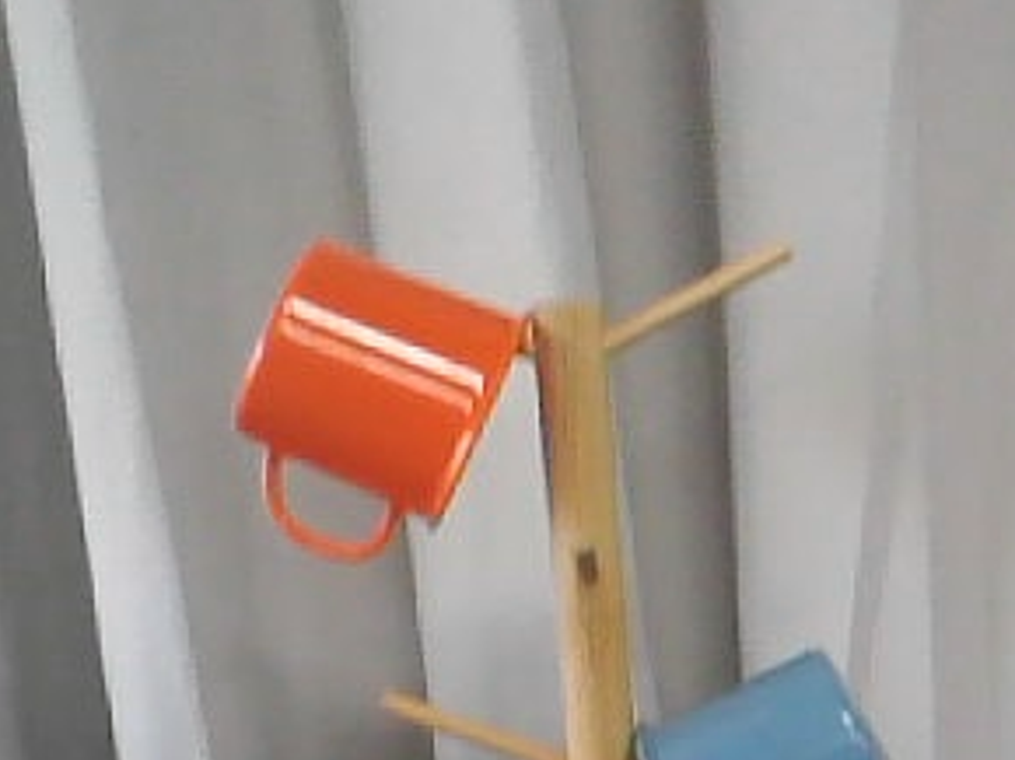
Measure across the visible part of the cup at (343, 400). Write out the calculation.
Real size ~ 6.8 cm
Opposite edges: (252, 359), (468, 457)
Apparent size = sqrt((468 - 252)**2 + (457 - 359)**2) = 237 px
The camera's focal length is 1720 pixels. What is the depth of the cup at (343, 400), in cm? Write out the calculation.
Depth = focal length * real size / apparent size = 1720 * 6.8 / 237 = 49.4 cm
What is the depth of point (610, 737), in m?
0.55
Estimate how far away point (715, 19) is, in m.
0.64
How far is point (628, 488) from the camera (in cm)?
69.8
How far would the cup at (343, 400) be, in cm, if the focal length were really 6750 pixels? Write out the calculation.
Depth = focal length * real size / apparent size = 6750 * 6.8 / 237 = 193.7 cm
